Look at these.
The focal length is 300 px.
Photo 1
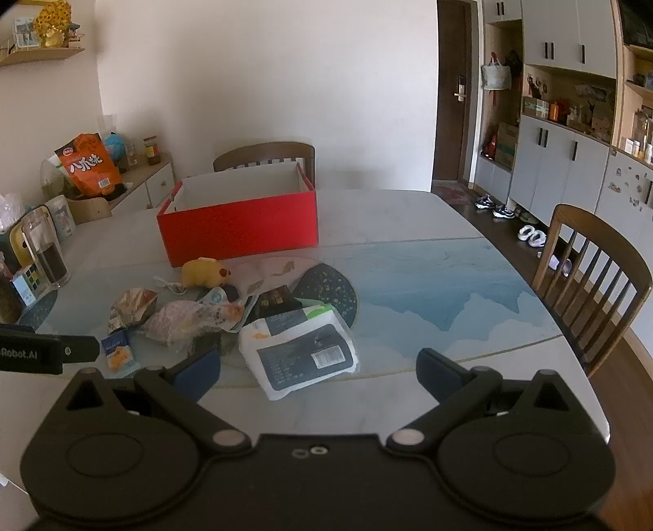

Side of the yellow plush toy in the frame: left.
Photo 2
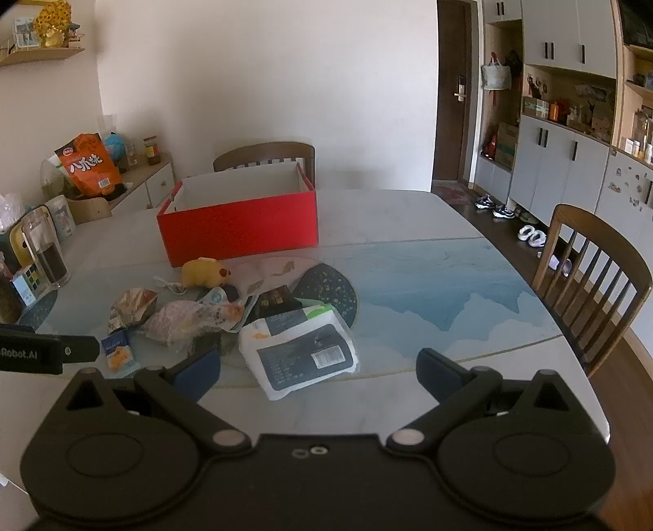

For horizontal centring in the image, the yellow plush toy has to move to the right.
